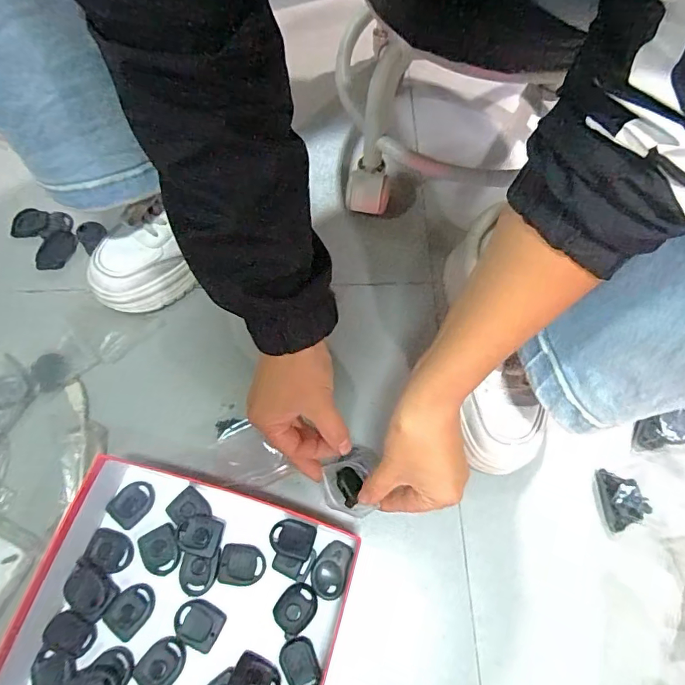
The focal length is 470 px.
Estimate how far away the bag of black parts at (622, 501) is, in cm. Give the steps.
Edges: (599, 469), (629, 526)
Real size ≈ 5.9 cm
Apparent size = √((629 - 599)² + (526 - 469)²) = 64 px
Distance from the camera = focal length · real size / apparent size = 470 · 5.9 / 64 = 43.3 cm
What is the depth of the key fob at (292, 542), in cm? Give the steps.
Edges: (269, 533), (313, 545)
Real size ≈ 4.0 cm
Apparent size = √((313 - 269)² + (545 - 533)²) = 46 px
Distance from the camera = focal length · real size / apparent size = 470 · 4.0 / 46 = 40.9 cm
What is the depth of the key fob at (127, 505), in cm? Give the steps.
Edges: (115, 521), (151, 484)
Real size ≈ 4.6 cm
Apparent size = √((151 - 115)² + (521 - 484)²) = 52 px
Distance from the camera = focal length · real size / apparent size = 470 · 4.6 / 52 = 41.6 cm
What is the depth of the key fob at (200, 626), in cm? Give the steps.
Edges: (208, 601), (185, 645)
Real size ≈ 4.0 cm
Apparent size = √((208 - 185)² + (645 - 601)²) = 50 px
Distance from the camera = focal length · real size / apparent size = 470 · 4.0 / 50 = 37.6 cm
